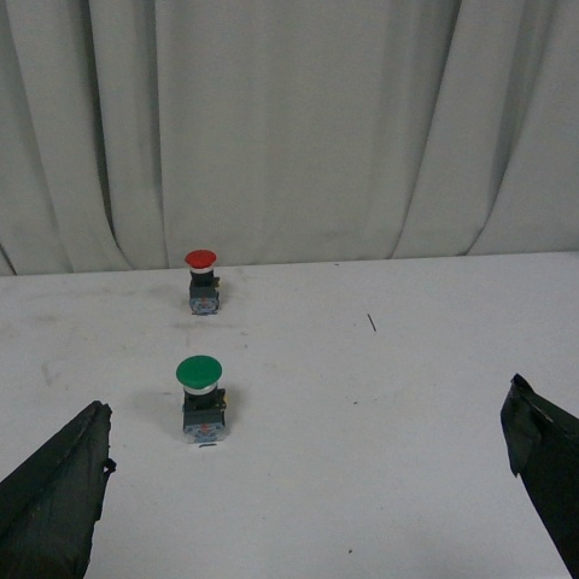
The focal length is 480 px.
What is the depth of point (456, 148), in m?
0.614
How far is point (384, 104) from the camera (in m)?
0.585
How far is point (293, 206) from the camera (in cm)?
66.2
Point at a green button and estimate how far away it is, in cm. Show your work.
Position in the image: (197, 373)
Edge pixels: (180, 381), (219, 362)
Apparent span = √((219 - 180)² + (381 - 362)²) = 43 px
True span ≈ 3.7 cm
Depth = focal length × true span / apparent span = 480 × 3.7 / 43 = 41.3 cm
